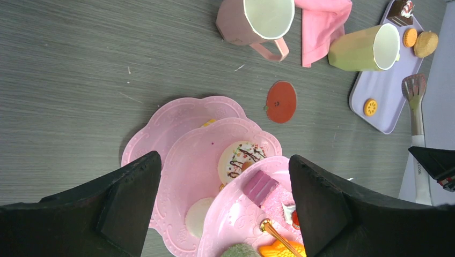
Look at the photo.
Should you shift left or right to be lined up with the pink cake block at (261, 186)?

right

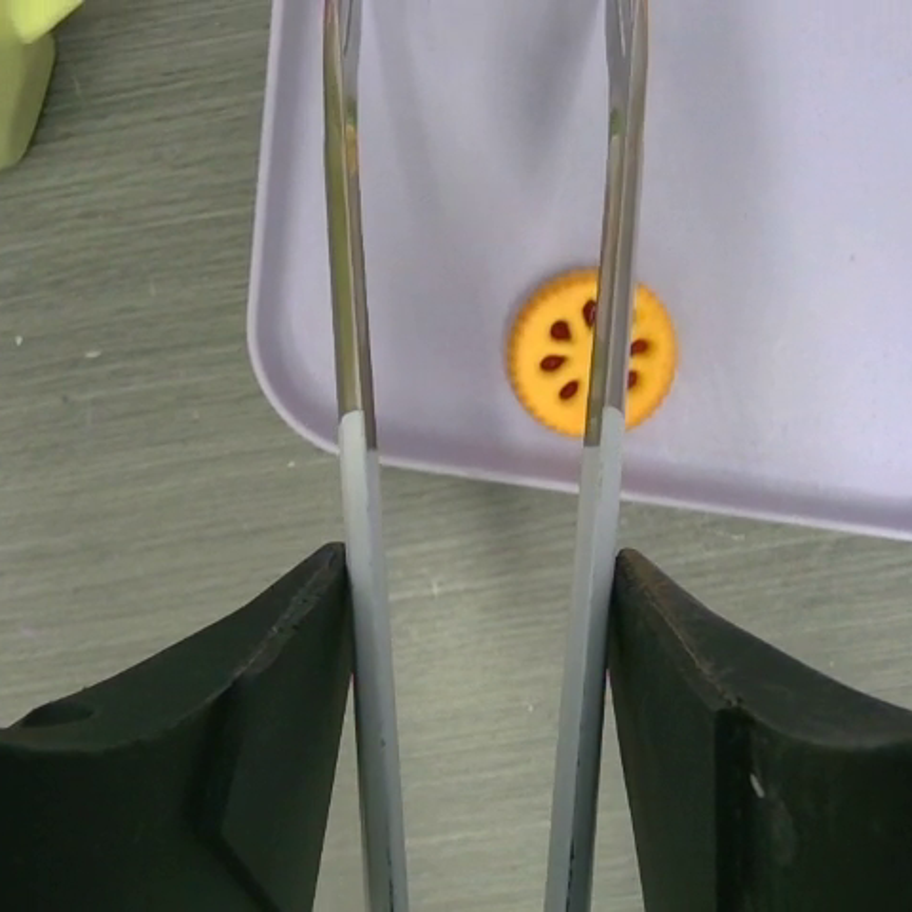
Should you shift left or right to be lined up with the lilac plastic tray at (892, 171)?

right

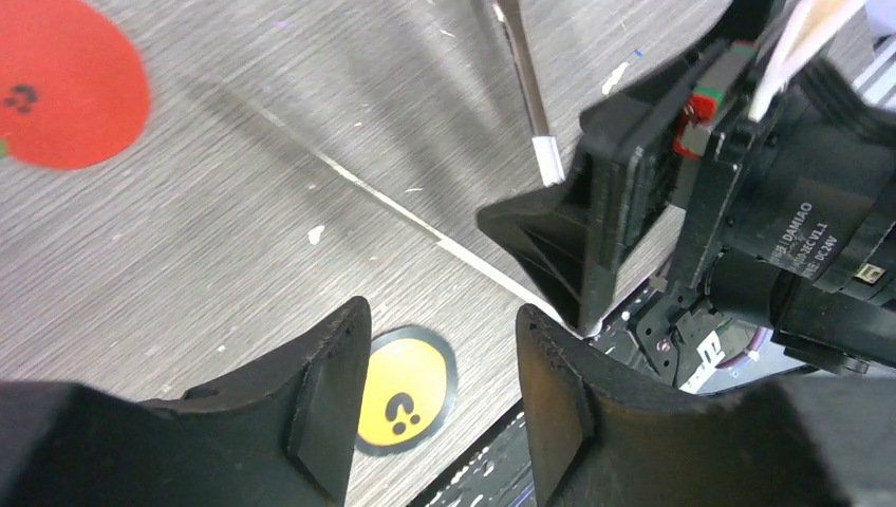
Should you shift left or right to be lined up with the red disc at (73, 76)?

left

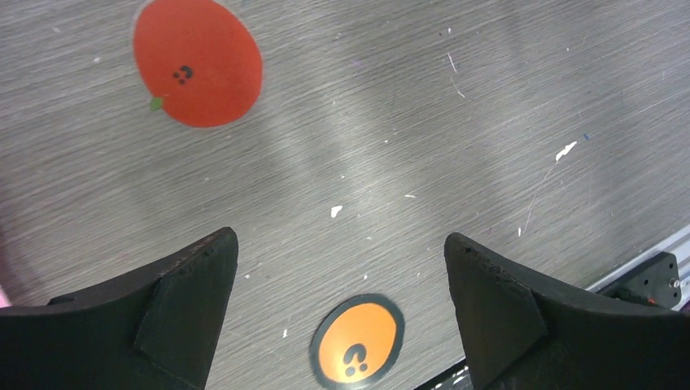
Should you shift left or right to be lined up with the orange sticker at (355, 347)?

right

